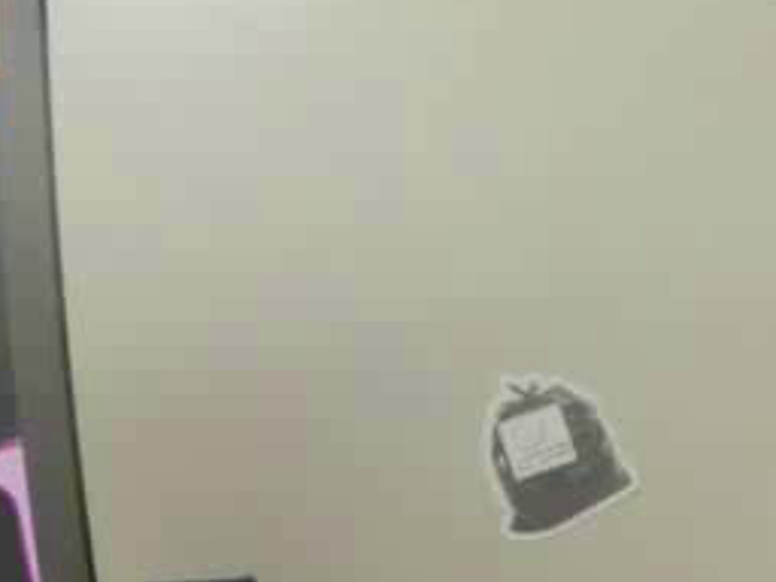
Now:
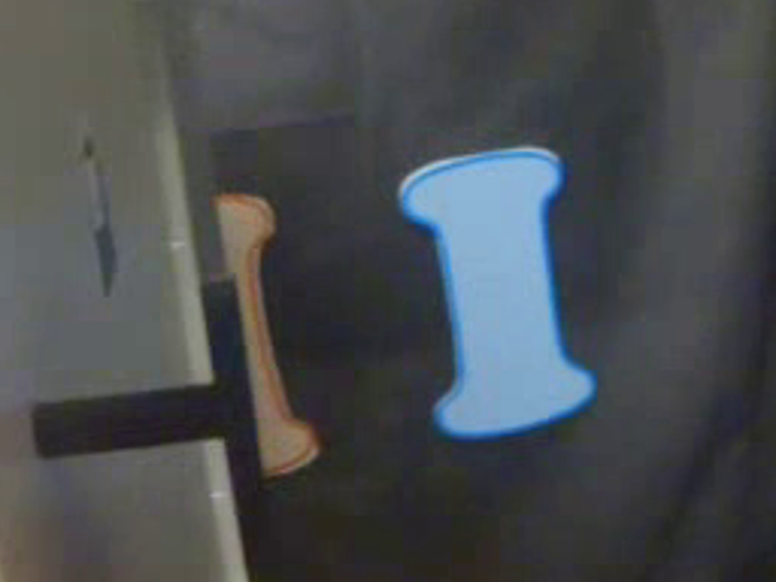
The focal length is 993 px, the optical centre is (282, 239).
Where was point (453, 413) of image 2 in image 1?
out of view
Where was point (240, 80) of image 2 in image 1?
out of view
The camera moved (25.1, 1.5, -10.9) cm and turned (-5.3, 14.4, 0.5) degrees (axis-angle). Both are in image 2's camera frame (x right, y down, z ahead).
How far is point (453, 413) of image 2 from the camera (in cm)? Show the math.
Match in image 1: out of view, so can't triangulate
Depth by eye ≈ 90.4 cm
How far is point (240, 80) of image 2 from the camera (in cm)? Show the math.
Match in image 1: out of view, so can't triangulate
Depth by eye ≈ 91.5 cm
